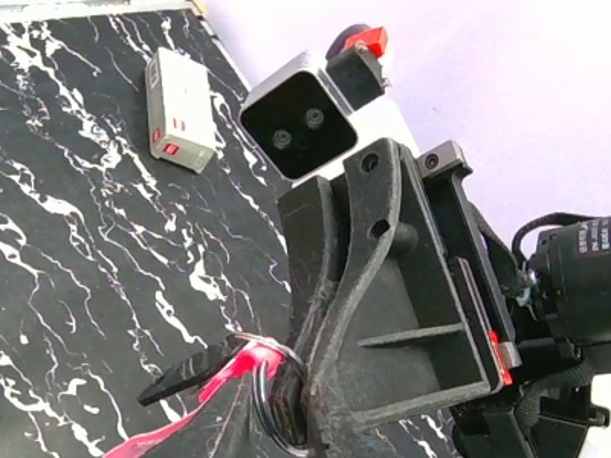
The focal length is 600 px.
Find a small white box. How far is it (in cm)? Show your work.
Pixel: (179, 93)
Edge pixels: (149, 112), (211, 107)
Size in the image = √((211 - 149)² + (112 - 107)²) = 62 px
Actual size ≈ 6.2 cm
Depth = focal length · actual size / size in the image = 600 · 6.2 / 62 = 60.0 cm
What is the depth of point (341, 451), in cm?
9.6
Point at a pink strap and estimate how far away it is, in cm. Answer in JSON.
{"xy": [254, 353], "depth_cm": 16.4}
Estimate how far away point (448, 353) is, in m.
0.208
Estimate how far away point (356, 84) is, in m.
0.254
